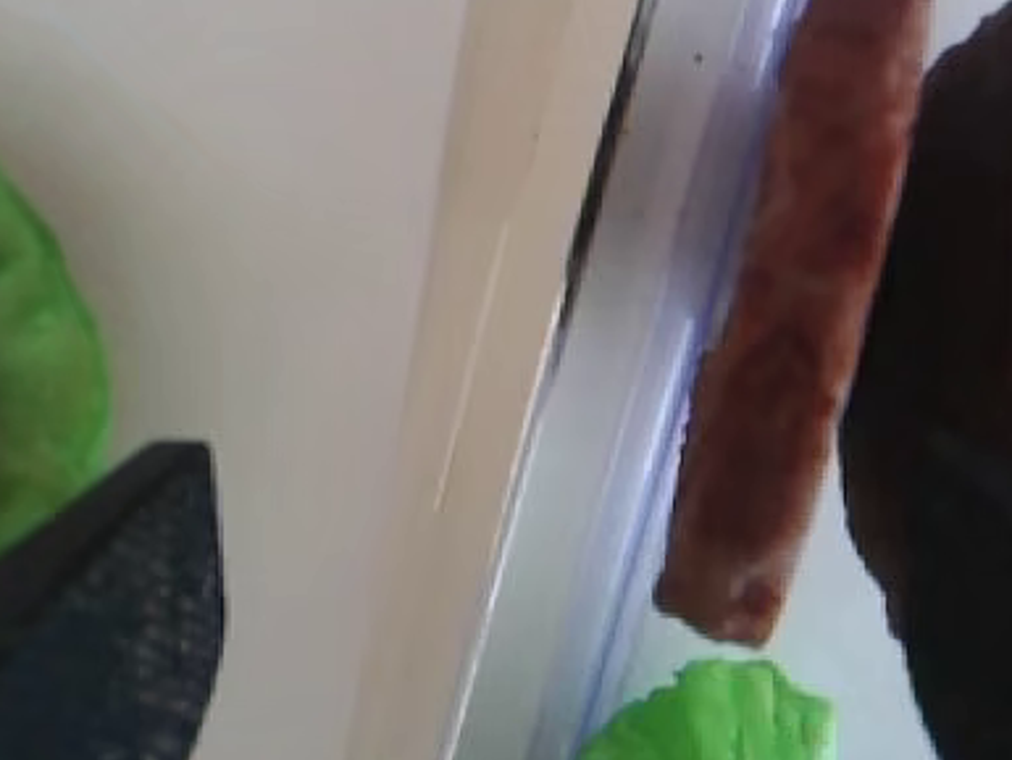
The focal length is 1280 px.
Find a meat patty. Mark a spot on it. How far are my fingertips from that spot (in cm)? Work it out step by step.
Where the fingertips would meet: at (562, 524), depth ≈ 12.2 cm
Meat patty: at (774, 380), depth ≈ 13.1 cm
Forward = object depth − fingertip depth = 13.1 − 12.2 = 0.9 cm
Right of the fingertips ≈ 2.2 cm
Down from the fingertips ≈ -1.3 cm
Distance = √(forward² + right² + down²) = √(0.9² + 2.2² + (-1.3)²) = 2.7 cm
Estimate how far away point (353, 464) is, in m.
0.226
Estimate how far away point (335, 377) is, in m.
0.222
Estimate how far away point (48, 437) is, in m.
0.199
